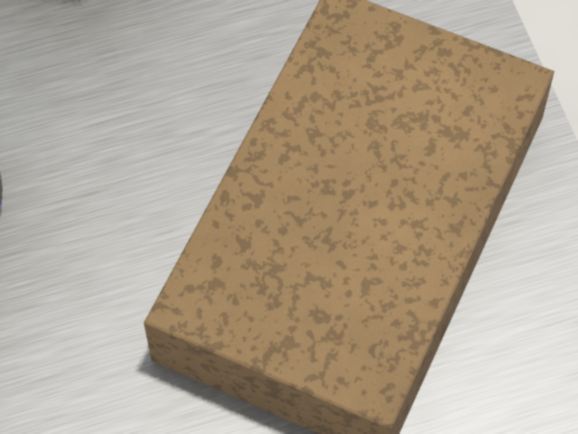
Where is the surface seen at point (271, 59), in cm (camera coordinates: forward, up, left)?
(67.9, 6.5, 0.7)

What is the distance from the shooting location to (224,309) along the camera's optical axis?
58.7cm

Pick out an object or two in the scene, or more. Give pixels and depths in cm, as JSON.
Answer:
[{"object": "box", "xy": [349, 220], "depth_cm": 60.3}]

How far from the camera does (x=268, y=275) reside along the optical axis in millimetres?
593

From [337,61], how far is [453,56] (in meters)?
0.045

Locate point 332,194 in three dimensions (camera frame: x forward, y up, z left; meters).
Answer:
(0.608, 0.008, -0.016)

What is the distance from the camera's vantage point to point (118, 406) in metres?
0.610

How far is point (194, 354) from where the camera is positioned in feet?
1.938

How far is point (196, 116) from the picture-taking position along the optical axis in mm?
667

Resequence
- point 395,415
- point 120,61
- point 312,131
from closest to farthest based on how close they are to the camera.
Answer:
point 395,415, point 312,131, point 120,61

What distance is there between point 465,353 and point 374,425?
6.4 cm

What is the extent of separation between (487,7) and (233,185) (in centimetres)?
15.2

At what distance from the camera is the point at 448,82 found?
63.0cm

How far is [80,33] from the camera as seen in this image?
68.6 cm

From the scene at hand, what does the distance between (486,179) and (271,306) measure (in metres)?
0.095

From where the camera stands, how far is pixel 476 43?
63.8cm

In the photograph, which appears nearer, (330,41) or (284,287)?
(284,287)

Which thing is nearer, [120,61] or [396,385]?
[396,385]
